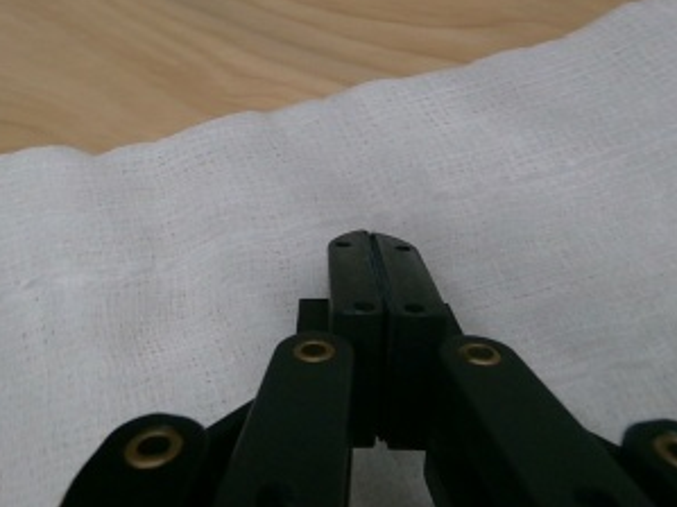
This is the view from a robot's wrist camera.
**Question:** Estimate depth: the cloth at (549,179). In inches, please.
**Answer:** 5.7 in

**Question:** By what amount is the surface at (263,37) deeper than the surface at (406,318) in inches?
**Answer:** 4.0 in

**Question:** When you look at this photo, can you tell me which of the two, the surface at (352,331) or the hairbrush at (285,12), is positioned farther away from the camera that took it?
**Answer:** No hairbrush visible

**Question:** From the camera, how far is the surface at (250,259) in inches?
**Answer:** 5.4 in

